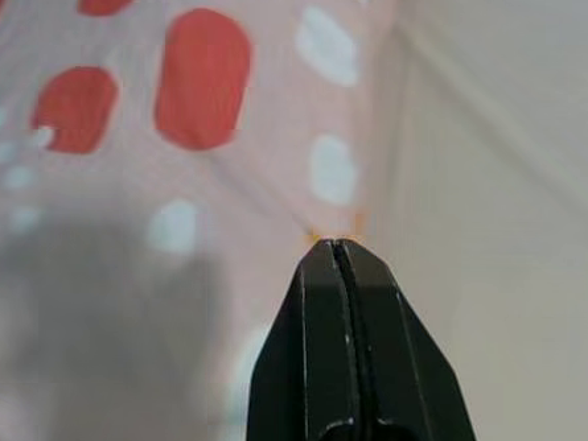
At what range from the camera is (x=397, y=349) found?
7.7 centimetres

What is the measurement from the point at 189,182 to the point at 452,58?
0.280 metres

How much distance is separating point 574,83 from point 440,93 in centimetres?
10.8

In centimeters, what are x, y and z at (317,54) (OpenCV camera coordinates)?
(1.3, -9.2, 29.7)

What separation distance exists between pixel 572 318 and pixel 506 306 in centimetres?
4.1

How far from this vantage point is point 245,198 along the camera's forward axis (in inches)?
10.20

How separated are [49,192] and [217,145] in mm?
79

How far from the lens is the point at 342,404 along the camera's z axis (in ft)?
0.228

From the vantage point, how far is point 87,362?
22.5 cm

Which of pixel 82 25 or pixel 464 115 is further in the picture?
pixel 464 115

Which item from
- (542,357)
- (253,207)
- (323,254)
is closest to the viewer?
(323,254)

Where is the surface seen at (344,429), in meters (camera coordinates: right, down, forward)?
(0.006, 0.026, 0.068)

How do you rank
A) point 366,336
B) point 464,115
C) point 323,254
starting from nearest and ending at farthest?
point 366,336, point 323,254, point 464,115

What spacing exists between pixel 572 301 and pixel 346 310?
0.322m

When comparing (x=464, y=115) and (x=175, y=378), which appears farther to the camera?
(x=464, y=115)

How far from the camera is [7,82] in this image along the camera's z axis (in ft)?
0.900

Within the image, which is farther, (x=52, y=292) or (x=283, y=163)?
(x=283, y=163)

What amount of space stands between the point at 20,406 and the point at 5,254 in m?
0.063

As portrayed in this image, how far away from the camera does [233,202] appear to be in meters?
0.256

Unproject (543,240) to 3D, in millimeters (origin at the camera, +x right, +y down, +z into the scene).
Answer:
(169, 14, 371)

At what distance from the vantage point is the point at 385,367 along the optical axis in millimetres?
74

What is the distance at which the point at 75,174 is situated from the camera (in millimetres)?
250

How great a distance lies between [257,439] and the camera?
0.069 meters
